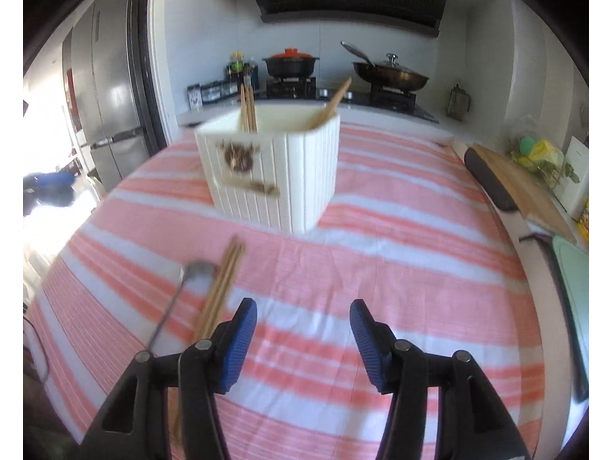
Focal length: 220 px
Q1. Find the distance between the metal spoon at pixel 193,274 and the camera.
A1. 225mm

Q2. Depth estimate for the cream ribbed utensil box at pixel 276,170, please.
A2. 207mm

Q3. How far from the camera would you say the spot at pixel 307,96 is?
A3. 677mm

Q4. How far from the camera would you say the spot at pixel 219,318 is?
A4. 189mm

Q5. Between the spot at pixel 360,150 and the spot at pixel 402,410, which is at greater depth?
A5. the spot at pixel 360,150

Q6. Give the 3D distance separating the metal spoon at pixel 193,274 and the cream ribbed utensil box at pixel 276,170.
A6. 148mm

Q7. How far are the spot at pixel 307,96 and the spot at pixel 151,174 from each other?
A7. 602mm

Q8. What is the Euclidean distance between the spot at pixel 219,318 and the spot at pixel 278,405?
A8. 97mm

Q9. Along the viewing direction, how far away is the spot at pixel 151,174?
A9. 404mm

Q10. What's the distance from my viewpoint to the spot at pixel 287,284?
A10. 219mm

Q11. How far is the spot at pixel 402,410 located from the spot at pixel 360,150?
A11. 489mm

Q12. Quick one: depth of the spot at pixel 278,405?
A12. 139mm

